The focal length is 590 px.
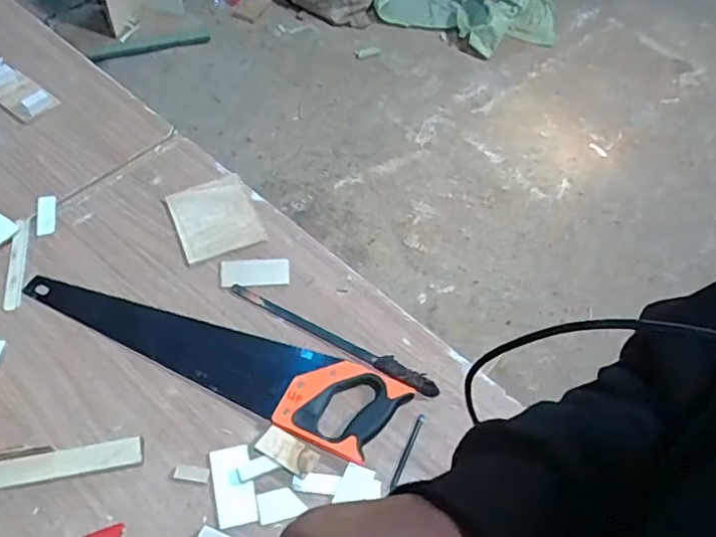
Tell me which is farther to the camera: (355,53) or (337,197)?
(355,53)

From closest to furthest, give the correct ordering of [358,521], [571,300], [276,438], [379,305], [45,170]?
[358,521] < [276,438] < [379,305] < [45,170] < [571,300]

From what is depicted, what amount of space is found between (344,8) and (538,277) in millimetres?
1431

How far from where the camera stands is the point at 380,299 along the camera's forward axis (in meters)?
0.83

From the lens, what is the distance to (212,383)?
754 mm

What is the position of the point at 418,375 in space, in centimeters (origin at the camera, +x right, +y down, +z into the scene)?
(7.9, 13.9, 76.5)

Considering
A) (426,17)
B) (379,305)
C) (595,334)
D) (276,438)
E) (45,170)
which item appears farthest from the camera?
(426,17)

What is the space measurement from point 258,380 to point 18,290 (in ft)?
1.16

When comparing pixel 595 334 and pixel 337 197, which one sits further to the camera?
pixel 337 197

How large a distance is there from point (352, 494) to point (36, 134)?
2.528 feet

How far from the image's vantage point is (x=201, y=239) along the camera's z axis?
874 millimetres

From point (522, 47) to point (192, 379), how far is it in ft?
6.83

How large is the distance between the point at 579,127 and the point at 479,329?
3.302ft

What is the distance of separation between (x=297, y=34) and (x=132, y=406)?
208.3 centimetres

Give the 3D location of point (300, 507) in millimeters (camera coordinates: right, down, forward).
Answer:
(-65, 271, 673)

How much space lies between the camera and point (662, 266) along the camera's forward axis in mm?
1826

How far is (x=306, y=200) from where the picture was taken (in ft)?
6.23

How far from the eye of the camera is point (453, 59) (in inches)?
91.22

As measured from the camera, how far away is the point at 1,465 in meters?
0.67

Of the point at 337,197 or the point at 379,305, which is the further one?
the point at 337,197

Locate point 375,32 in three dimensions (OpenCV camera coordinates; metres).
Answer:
(0.074, -0.979, 2.451)

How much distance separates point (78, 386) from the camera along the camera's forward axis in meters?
0.75

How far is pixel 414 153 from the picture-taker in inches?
80.07
